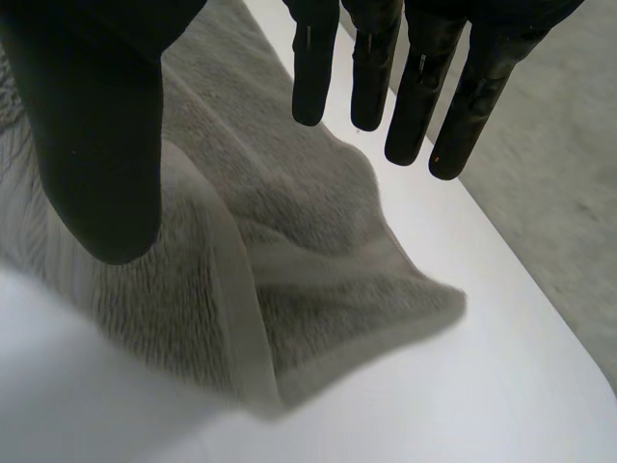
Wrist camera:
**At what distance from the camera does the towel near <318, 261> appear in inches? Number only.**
10.6

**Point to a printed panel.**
Printed panel not visible.

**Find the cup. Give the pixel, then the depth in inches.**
Not in this picture.

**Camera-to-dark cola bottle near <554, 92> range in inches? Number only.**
Dark cola bottle not visible.

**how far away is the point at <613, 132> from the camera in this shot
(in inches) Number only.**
18.7

